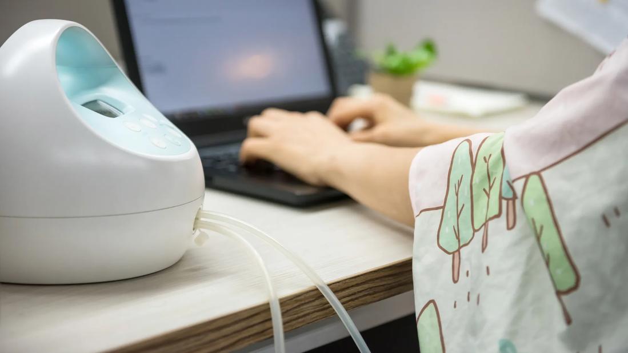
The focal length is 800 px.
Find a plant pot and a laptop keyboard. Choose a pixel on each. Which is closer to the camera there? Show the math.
Plant pot: pixel (393, 85), depth ≈ 125.4 cm
Laptop keyboard: pixel (232, 161), depth ≈ 90.6 cm
Depths: 90.6 < 125.4
Closer: laptop keyboard
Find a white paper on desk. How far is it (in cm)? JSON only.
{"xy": [463, 100], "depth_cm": 129.2}
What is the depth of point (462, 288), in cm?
62.6
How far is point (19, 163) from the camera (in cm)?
59.8
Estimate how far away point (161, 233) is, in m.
0.630
